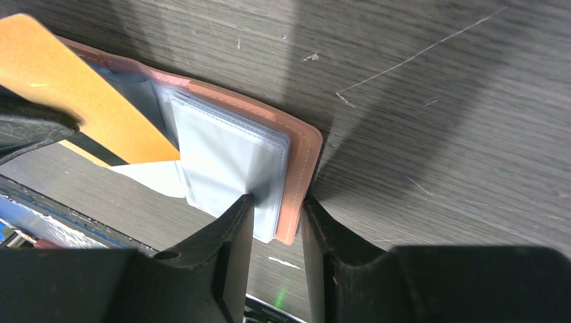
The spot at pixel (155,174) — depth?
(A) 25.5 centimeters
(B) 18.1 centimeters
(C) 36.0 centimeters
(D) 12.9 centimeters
B
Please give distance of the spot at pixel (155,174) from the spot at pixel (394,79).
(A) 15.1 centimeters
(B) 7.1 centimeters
A
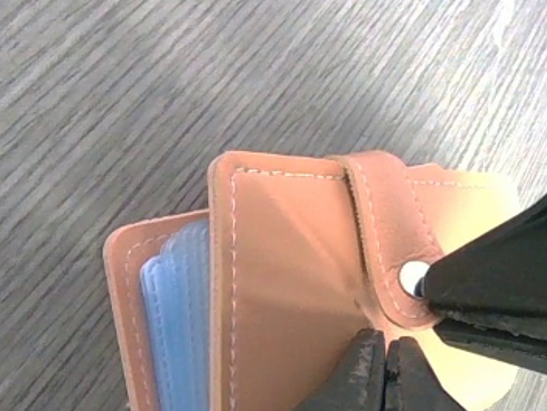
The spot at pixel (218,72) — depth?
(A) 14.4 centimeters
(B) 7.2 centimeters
A
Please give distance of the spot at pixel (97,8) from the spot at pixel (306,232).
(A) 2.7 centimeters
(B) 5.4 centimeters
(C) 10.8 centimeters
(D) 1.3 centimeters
B
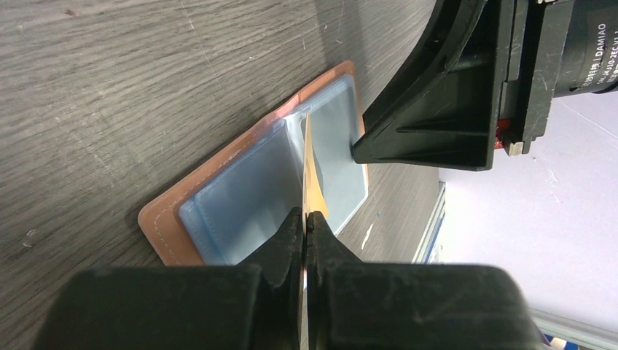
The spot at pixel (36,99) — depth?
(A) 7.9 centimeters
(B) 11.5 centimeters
A
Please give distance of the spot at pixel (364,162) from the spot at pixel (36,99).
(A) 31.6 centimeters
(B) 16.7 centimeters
B
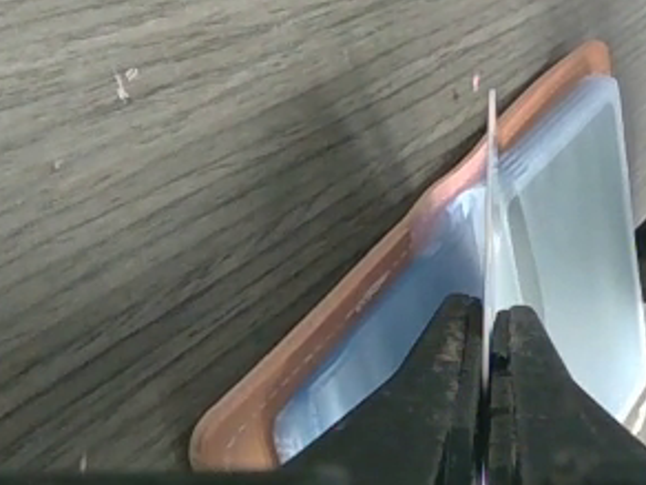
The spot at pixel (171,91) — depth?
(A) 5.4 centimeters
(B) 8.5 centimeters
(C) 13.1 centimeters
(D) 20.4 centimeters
C
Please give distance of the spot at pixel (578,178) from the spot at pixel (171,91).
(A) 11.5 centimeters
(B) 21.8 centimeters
A
